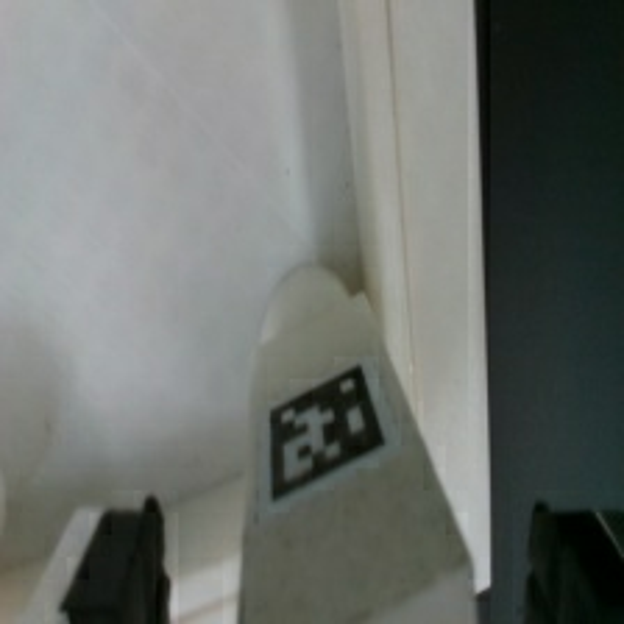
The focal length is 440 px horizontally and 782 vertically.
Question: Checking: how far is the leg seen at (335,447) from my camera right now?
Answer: About 80 millimeters from the camera.

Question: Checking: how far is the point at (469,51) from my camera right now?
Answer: About 108 millimeters from the camera.

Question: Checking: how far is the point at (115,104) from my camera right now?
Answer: About 126 millimeters from the camera.

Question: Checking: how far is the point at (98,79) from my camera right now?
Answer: About 125 millimeters from the camera.

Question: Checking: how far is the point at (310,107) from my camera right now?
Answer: About 132 millimeters from the camera.

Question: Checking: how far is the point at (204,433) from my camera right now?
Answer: About 146 millimeters from the camera.

